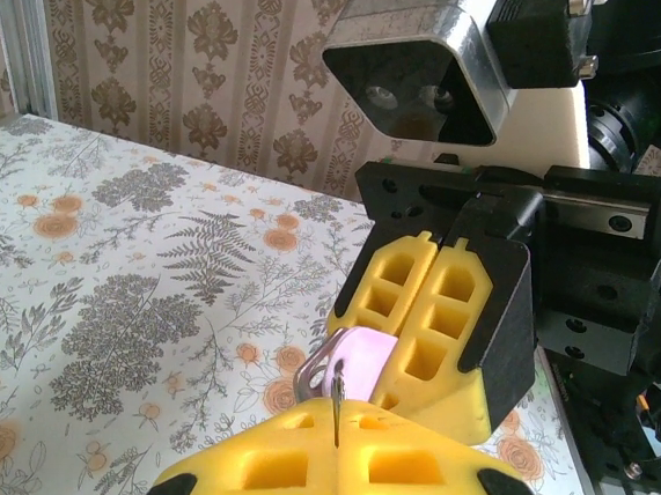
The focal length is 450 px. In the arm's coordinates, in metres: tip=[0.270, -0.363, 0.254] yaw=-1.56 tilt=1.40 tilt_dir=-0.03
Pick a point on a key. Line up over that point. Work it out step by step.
Key: pixel (338, 382)
Spot straight below the gripper: below the picture
Offset right in the picture ≈ 0.001 m
Offset up in the picture ≈ 0.015 m
Picture right, in the arm's axes = (cos(yaw), sin(yaw)) = (cos(-1.56), sin(-1.56)) = (0.011, -1.000)
Picture up, in the arm's axes = (-sin(yaw), cos(yaw)) = (1.000, 0.011)
Move = offset right · picture right + offset up · picture up = 0.001 · (0.011, -1.000) + 0.015 · (1.000, 0.011) = (0.015, -0.001) m
Goal = tip + move = (0.270, -0.363) + (0.015, -0.001) = (0.285, -0.364) m
Distance to move = √(0.015² + (-0.001)²) = 0.015 m
Lined up before the move (within 0.02 m)? 0.015 < 0.02, so yes
